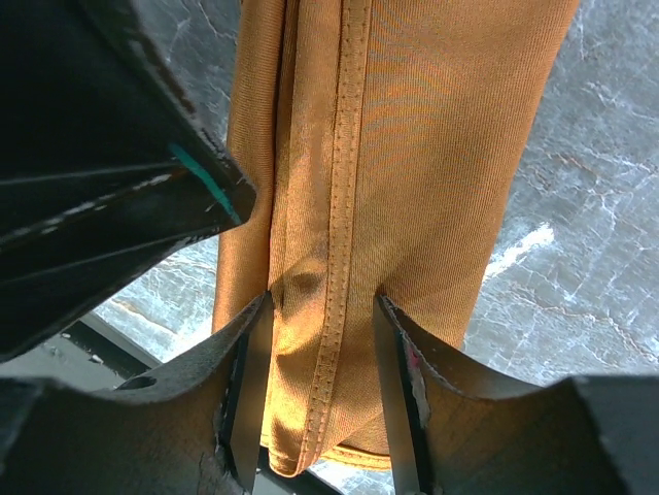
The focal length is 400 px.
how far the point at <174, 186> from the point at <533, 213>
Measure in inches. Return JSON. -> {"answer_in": 4.5}
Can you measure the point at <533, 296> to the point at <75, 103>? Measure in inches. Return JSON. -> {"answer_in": 6.0}
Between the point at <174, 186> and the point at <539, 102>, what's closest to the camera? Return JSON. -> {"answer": "point at <174, 186>"}
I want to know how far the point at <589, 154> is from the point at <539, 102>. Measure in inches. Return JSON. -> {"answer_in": 1.0}
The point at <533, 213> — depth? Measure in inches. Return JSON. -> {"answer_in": 5.4}
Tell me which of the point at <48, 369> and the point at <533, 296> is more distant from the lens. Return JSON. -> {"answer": "point at <48, 369>"}
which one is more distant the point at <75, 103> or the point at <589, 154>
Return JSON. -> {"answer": "point at <589, 154>"}
